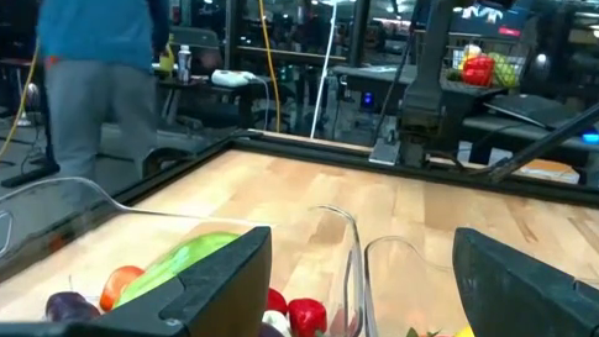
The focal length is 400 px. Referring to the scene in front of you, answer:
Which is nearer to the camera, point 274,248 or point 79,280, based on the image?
point 79,280

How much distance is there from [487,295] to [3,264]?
43.2cm

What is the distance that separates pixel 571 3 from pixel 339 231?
320.0cm

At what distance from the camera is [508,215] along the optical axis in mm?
591

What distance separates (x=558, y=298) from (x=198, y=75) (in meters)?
2.445

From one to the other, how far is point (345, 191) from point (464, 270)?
21.47 inches

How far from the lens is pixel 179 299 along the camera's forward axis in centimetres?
6.5

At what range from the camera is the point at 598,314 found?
0.189ft

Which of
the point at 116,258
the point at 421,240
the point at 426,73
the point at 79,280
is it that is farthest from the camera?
the point at 426,73

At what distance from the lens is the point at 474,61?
117.6 cm

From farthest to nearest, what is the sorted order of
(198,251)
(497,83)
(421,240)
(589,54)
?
(589,54) > (497,83) > (421,240) > (198,251)

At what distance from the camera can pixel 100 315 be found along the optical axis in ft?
1.007

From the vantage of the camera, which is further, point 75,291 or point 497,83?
point 497,83

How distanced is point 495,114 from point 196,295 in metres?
1.112

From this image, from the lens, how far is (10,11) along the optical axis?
216.7cm

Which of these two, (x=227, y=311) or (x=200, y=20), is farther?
(x=200, y=20)

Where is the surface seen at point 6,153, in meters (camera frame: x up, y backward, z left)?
(0.109, -3.121, 2.163)

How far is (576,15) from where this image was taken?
274.2 cm

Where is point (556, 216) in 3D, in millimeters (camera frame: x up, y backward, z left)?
(-76, -598, -407)

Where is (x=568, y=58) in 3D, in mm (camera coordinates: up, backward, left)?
(819, -2812, -2003)

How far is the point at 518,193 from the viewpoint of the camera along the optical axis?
676 mm

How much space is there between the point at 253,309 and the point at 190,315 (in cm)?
3.0

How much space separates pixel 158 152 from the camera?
2.161 ft
